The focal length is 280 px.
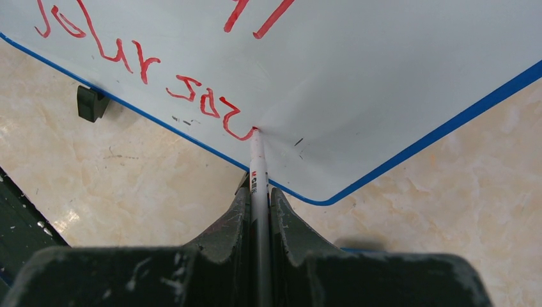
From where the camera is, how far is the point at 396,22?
4.10 inches

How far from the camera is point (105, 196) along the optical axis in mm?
258

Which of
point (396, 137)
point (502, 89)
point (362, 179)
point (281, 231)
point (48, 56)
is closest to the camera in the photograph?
point (281, 231)

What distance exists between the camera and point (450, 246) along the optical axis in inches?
10.72

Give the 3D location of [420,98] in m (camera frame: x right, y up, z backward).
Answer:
(0.067, 0.025, -0.123)

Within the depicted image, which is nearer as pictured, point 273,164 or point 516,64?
point 516,64

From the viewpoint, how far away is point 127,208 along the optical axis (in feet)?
0.85

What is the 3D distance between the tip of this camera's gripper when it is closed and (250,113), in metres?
0.05

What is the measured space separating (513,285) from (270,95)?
0.32 meters

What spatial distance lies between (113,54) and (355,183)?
183mm

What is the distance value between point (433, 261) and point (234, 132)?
0.567 ft

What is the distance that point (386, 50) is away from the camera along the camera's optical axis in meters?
0.11

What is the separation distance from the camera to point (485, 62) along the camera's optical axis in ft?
0.34

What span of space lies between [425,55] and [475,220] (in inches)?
9.35

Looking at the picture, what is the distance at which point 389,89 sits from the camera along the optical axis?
126 millimetres

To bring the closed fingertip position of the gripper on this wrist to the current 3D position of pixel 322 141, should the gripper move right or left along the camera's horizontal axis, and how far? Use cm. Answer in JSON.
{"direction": "right", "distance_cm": 3.5}

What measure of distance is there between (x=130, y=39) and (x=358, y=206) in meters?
0.23

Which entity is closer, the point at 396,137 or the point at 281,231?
the point at 281,231

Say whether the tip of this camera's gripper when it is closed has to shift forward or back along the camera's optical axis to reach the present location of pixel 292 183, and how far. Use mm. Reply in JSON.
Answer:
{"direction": "forward", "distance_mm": 73}

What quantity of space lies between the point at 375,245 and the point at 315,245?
0.739ft

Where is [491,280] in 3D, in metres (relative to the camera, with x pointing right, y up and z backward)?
(0.224, -0.127, -0.278)

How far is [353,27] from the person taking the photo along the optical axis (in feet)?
0.36

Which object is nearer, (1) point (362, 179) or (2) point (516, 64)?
(2) point (516, 64)

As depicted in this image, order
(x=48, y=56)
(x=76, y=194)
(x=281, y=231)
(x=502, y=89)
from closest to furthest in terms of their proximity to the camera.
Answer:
1. (x=281, y=231)
2. (x=502, y=89)
3. (x=48, y=56)
4. (x=76, y=194)

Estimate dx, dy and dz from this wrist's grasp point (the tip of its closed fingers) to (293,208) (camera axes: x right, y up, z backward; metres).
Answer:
(0.025, -0.030, -0.115)

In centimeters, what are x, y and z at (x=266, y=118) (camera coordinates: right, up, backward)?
(-0.3, 2.3, -17.3)

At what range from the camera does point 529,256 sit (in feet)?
0.91
